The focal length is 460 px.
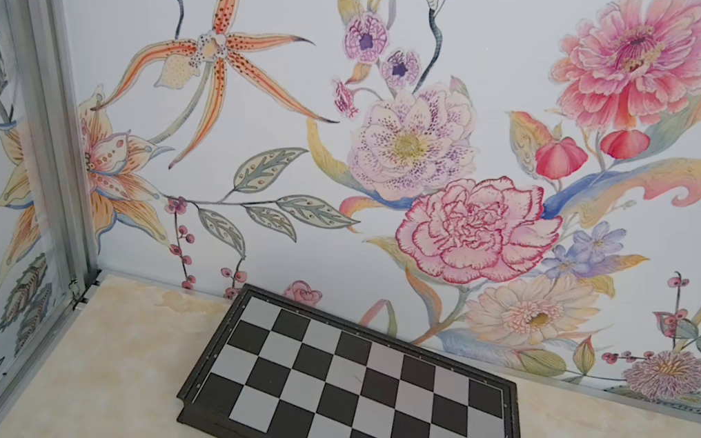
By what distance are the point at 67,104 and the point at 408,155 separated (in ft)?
1.10

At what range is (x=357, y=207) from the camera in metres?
0.50

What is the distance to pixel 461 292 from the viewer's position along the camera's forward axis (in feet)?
1.79

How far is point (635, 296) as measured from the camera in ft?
1.75

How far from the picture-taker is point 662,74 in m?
0.42

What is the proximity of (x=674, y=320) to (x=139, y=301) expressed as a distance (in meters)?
0.60

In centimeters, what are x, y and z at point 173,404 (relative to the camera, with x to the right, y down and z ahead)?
(-17.3, 16.9, 42.5)

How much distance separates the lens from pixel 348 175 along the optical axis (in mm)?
479

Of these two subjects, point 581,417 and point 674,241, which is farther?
point 581,417

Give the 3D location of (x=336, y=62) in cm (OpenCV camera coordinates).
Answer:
(-1.6, -12.8, 42.3)

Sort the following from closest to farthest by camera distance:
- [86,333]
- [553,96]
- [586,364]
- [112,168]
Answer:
[553,96], [86,333], [112,168], [586,364]

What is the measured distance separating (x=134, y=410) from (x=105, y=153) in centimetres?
25.3

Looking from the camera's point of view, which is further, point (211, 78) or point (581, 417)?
point (581, 417)

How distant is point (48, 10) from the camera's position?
393 millimetres

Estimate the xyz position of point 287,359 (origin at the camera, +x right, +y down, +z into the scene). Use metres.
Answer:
(-0.066, 0.133, 0.454)

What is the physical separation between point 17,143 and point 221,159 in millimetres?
192

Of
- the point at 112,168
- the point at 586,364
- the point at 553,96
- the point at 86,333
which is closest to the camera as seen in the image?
the point at 553,96

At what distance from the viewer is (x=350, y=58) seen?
42.1 cm

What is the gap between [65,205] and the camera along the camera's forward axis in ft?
1.56

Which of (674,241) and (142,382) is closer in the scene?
(142,382)

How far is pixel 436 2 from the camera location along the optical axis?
0.40 metres

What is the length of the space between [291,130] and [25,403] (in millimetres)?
345

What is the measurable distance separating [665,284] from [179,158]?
0.53m
